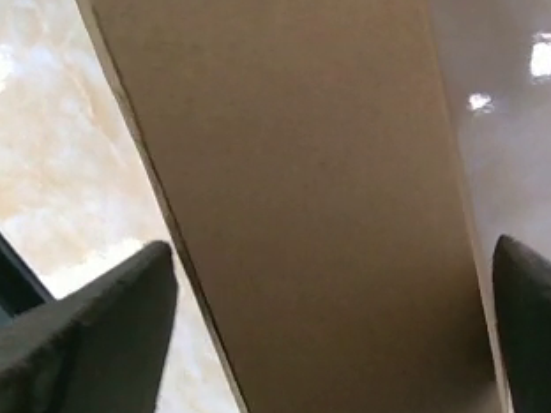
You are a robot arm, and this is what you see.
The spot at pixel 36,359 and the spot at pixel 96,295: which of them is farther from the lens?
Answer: the spot at pixel 96,295
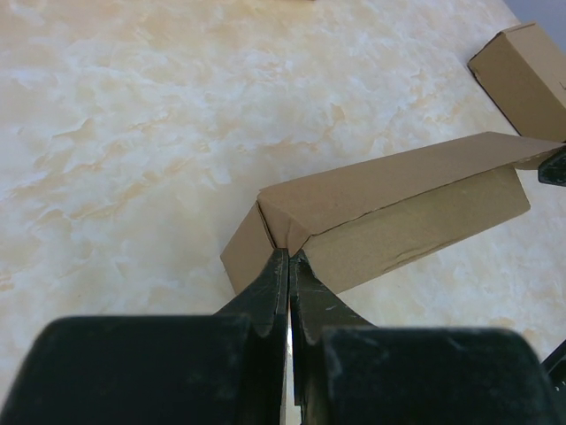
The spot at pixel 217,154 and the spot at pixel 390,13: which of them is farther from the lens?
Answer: the spot at pixel 390,13
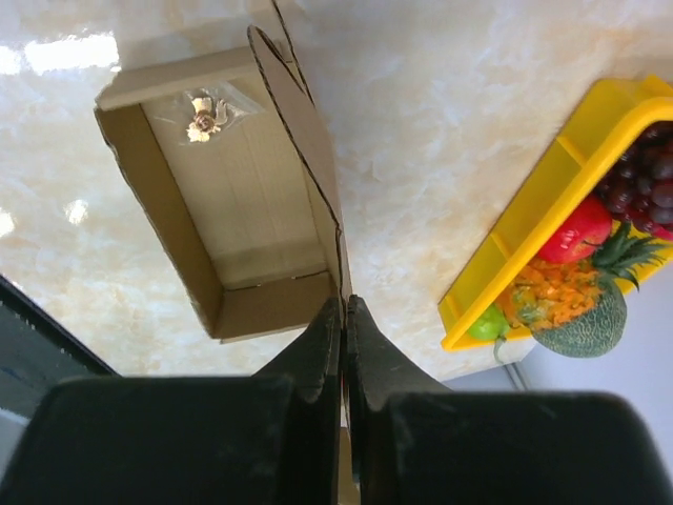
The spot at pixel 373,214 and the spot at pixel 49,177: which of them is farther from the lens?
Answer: the spot at pixel 373,214
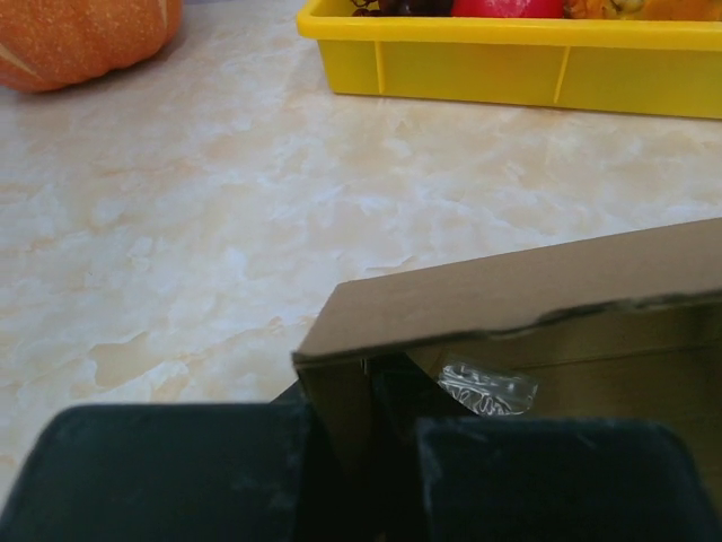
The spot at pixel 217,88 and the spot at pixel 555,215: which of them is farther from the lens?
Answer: the spot at pixel 217,88
